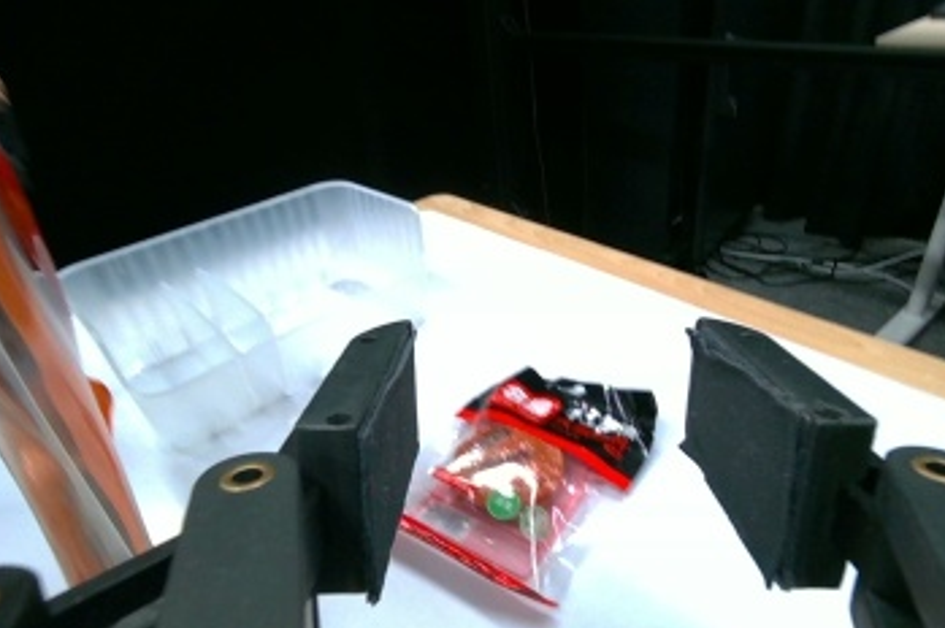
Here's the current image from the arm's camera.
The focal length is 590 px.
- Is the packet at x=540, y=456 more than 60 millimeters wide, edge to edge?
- yes
